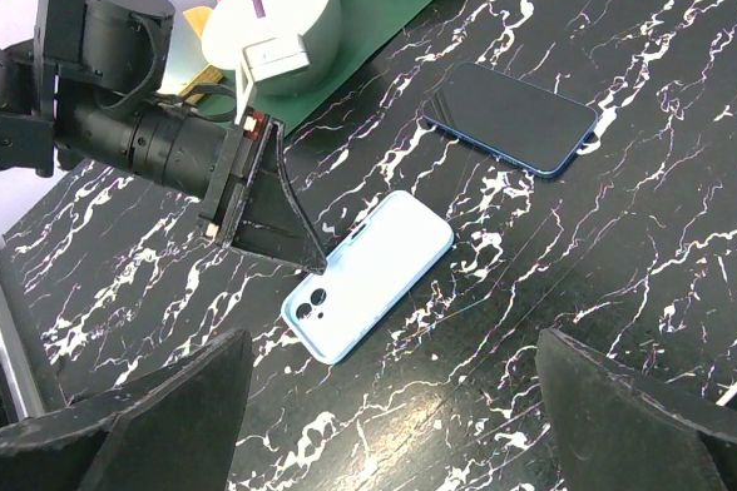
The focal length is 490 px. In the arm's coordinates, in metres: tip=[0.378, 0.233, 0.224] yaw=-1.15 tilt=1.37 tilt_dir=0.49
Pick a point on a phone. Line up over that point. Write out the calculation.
Phone: at (402, 238)
Spot straight below the gripper: (501, 446)
Error right in the picture ≈ -0.064 m
Error up in the picture ≈ 0.170 m
Picture right, in the arm's axes = (cos(yaw), sin(yaw)) = (cos(-1.15), sin(-1.15)) = (0.408, -0.913)
Picture up, in the arm's axes = (-sin(yaw), cos(yaw)) = (0.913, 0.408)
Move = error right · picture right + error up · picture up = -0.064 · (0.408, -0.913) + 0.170 · (0.913, 0.408) = (0.129, 0.128) m
Goal = tip + move = (0.378, 0.233) + (0.129, 0.128) = (0.507, 0.361) m
Distance to move = √(0.129² + 0.128²) = 0.182 m
Lined up before moving (within 0.02 m)? 0.182 ≥ 0.02, so no
